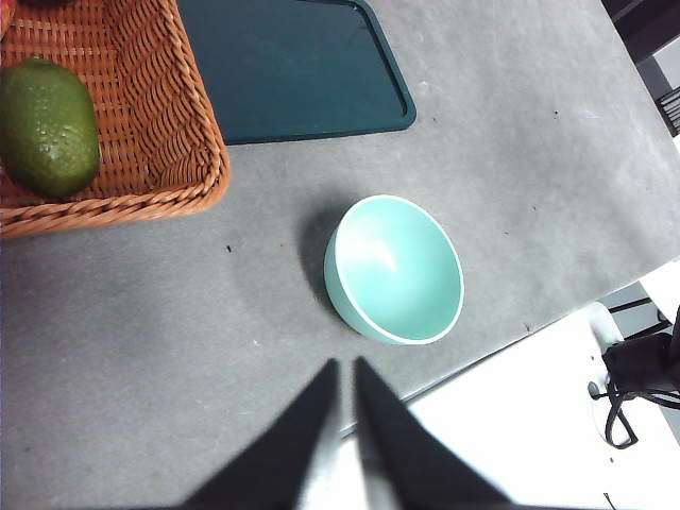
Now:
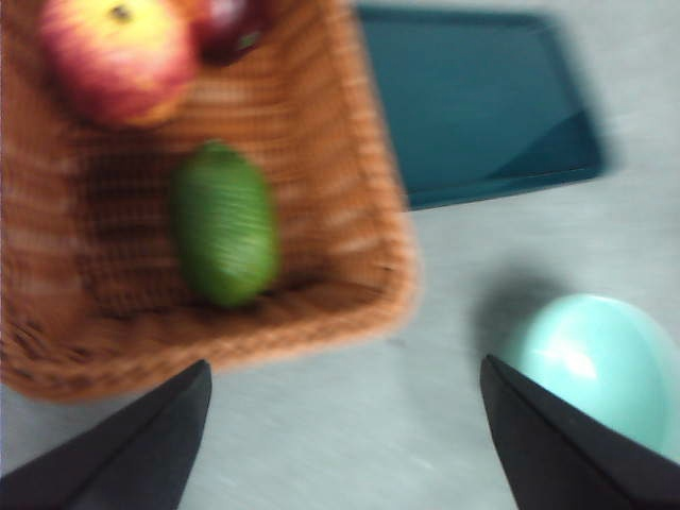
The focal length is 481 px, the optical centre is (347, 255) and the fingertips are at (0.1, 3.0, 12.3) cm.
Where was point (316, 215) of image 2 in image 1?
[141, 135]
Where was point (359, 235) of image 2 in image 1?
[178, 142]
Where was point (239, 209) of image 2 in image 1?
[60, 102]
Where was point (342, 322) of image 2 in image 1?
[166, 198]
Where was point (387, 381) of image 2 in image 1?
[219, 279]
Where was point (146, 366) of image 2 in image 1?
out of view
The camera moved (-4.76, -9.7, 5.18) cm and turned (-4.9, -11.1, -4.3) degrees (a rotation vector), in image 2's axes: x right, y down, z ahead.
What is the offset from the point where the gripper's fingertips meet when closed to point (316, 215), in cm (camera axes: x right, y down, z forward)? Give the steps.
Same point in image 1: (141, 135)
Lens distortion: small
Corrected for the turn = (141, 135) rotated by (4.9, 11.1, 4.3) degrees = (251, 87)
Disparity in y = 87 - 215 = -128 px
Pixels from centre = 87 - 255 = -168 px
Depth = (focal length × move down - pixels from centre × move ahead) / disparity = (481 × (-9.7) - (-168) × 5.18) / (-128) = (-4665.7 - (-870.24)) / (-128) = -3795.46 / (-128) = 29.7 cm
Right of the camera = (x - centre x) × depth / focal length = (316 - 347) × 29.7 / 481 = -1.9 cm
Down from the camera = (y - centre y) × depth / focal length = (215 - 255) × 29.7 / 481 = -2.5 cm
Offset = (right, down, depth) - fingertips = (-1.9, -2.5, 29.7) - (0.1, 3.0, 12.3) = (-2.0, -5.5, 17.4) cm
Is that point where the fingertips would close? no
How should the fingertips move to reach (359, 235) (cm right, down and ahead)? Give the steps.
Same point in image 1: (178, 142)
Lens distortion: small
Corrected for the turn = (178, 142) rotated by (4.9, 11.1, 4.3) degrees = (284, 95)
Disparity in y = 95 - 235 = -140 px
Pixels from centre = 95 - 255 = -160 px
Depth = (focal length × move down - pixels from centre × move ahead) / disparity = (481 × (-9.7) - (-160) × 5.18) / (-140) = (-4665.7 - (-828.8)) / (-140) = -3836.9 / (-140) = 27.4 cm
Right of the camera = (x - centre x) × depth / focal length = (359 - 347) × 27.4 / 481 = 0.7 cm
Down from the camera = (y - centre y) × depth / focal length = (235 - 255) × 27.4 / 481 = -1.1 cm
Offset = (right, down, depth) - fingertips = (0.7, -1.1, 27.4) - (0.1, 3.0, 12.3) = (0.6, -4.1, 15.1) cm
Is that point where the fingertips would close? no
